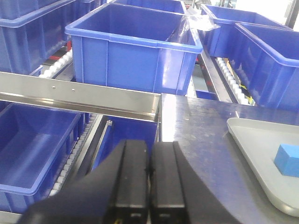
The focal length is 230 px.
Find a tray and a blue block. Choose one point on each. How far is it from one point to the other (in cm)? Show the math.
Tray: at (247, 140), depth ≈ 44.4 cm
Blue block: at (287, 160), depth ≈ 34.7 cm
Offset across the image ≈ 2.1 cm
Depth offset = 44.4 - 34.7 = 9.7 cm
Distance = √(offset across the image² + depth offset²) = √(2.1² + 9.7²) = 9.9 cm
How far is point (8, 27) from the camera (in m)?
0.591
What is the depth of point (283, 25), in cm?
101.2
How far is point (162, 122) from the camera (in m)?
0.484
